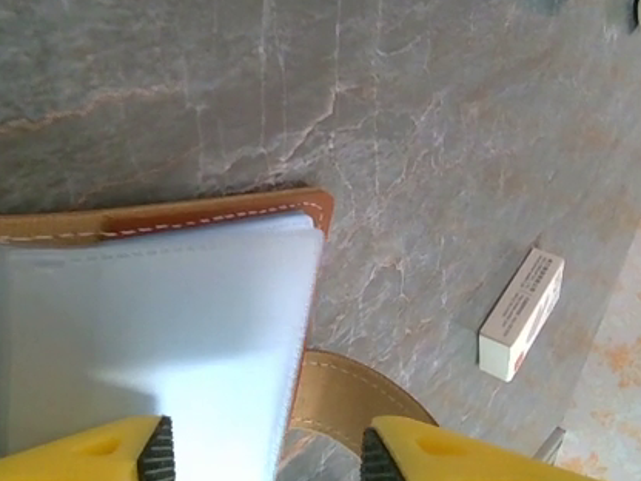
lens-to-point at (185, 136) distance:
3.7 in
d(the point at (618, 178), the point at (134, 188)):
15.8 in
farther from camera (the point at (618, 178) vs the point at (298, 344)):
the point at (618, 178)
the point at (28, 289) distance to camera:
2.8 in
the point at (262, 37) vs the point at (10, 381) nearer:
the point at (10, 381)
